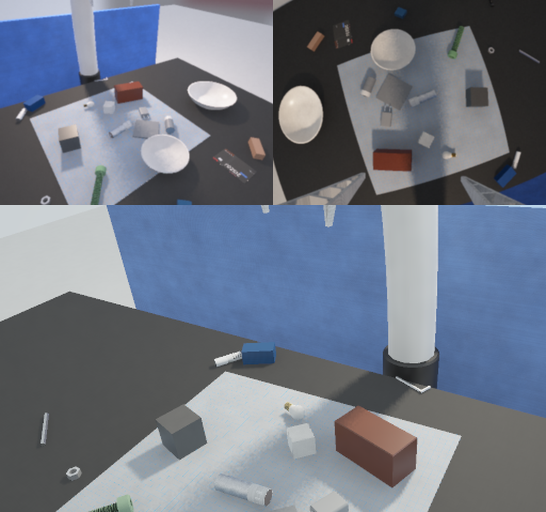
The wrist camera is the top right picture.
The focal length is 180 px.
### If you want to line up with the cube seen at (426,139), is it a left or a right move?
Going by the photo, right.

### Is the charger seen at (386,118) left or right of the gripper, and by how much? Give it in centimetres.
Close to 7.2 cm to the left.

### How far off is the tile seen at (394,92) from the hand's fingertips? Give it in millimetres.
334 mm from the fingertips.

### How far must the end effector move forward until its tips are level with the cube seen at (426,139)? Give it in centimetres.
28.2 cm ahead.

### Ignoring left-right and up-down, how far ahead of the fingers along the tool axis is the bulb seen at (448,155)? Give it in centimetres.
The bulb seen at (448,155): 29.3 cm.

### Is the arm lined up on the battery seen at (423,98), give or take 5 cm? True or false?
False

